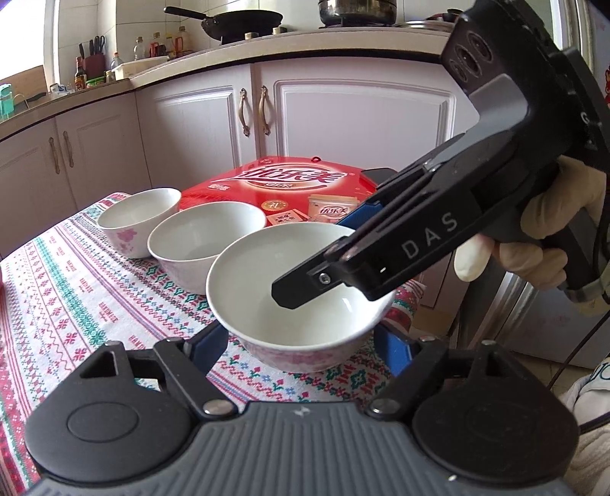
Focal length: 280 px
How far does the camera sit from pixel x=446, y=359?
Answer: Maybe 8.4 centimetres.
What's the depth of pixel x=238, y=247 in this frame?
Answer: Its depth is about 17.9 centimetres.
Compute the depth of pixel x=341, y=29 in camera coordinates.
Answer: Close to 46.1 centimetres.
distance camera pixel x=166, y=219
Answer: Depth: 25.8 centimetres.
Find the real distance, not the image one, between pixel x=363, y=385 and pixel x=249, y=144.
Answer: Roughly 76.4 centimetres.
What's the z-distance of pixel x=249, y=144 from the camera?
Answer: 78.2 centimetres.
depth from camera for pixel x=363, y=385
Answer: I'd say 16.7 centimetres.
I'm checking: pixel x=413, y=403 further than 20 centimetres from the camera?
Answer: no
